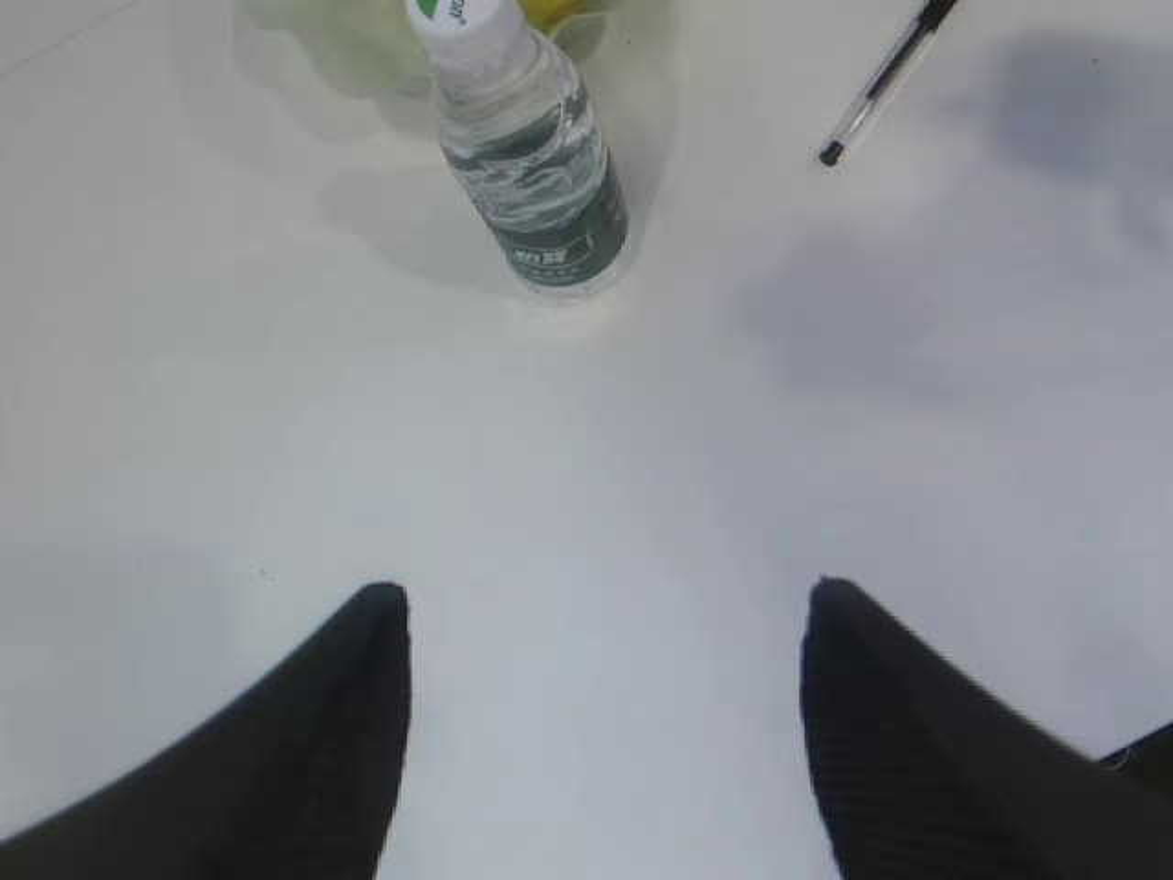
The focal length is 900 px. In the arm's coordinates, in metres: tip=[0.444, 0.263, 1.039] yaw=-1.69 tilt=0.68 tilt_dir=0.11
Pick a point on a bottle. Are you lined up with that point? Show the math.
Bottle: at (534, 154)
Spot straight below the gripper: (708, 670)
Error right in the picture ≈ -0.048 m
Error up in the picture ≈ 0.169 m
Picture right, in the arm's axes = (cos(yaw), sin(yaw)) = (cos(-1.69), sin(-1.69)) = (-0.119, -0.993)
Picture up, in the arm's axes = (-sin(yaw), cos(yaw)) = (0.993, -0.119)
Move = error right × picture right + error up × picture up = -0.048 × (-0.119, -0.993) + 0.169 × (0.993, -0.119) = (0.174, 0.028) m
Goal = tip + move = (0.444, 0.263) + (0.174, 0.028) = (0.618, 0.291) m
Length of the move = √(0.174² + 0.028²) = 0.176 m
Lined up (within 0.02 m)? 0.176 ≥ 0.02, so no
